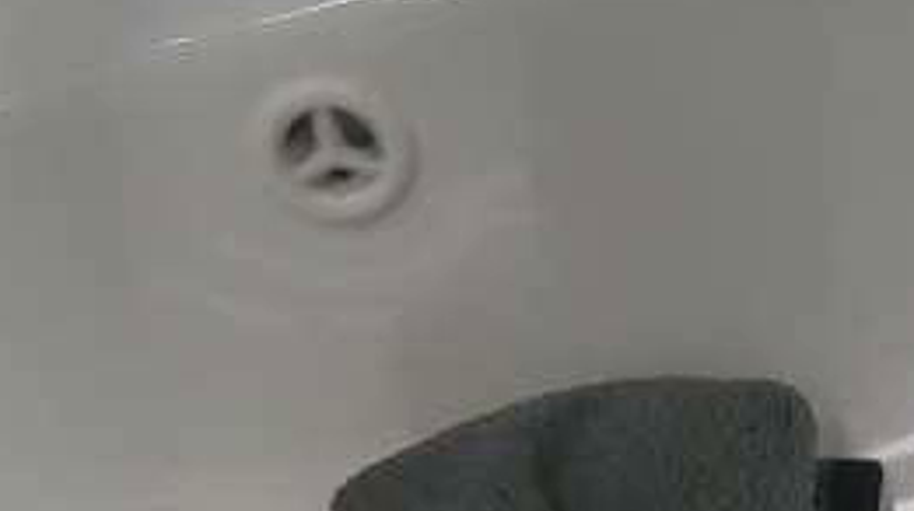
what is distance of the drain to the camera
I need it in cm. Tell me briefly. Roughly 23.8 cm.
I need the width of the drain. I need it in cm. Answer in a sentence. I'd estimate 2.6 cm.
